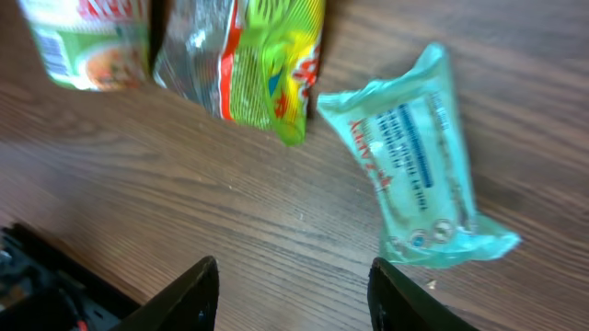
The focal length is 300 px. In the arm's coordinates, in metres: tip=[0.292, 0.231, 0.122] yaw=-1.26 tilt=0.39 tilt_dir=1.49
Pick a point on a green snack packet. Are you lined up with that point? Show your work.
Green snack packet: pixel (393, 119)
Going straight down, the gripper lands at: (358, 164)
Offset right in the image ≈ 0.023 m
Offset up in the image ≈ 0.038 m
Image right, in the arm's axes = (cos(yaw), sin(yaw)) = (cos(-1.26), sin(-1.26)) = (0.306, -0.952)
Image up, in the arm's axes = (-sin(yaw), cos(yaw)) = (0.952, 0.306)
Move = offset right * image right + offset up * image up = 0.023 * (0.306, -0.952) + 0.038 * (0.952, 0.306) = (0.043, -0.010) m
Goal = tip + move = (0.292, 0.231) + (0.043, -0.010) = (0.335, 0.221) m
Distance to move = sqrt(0.043^2 + (-0.010)^2) = 0.044 m
Lined up (within 0.02 m)? 0.044 >= 0.02, so no
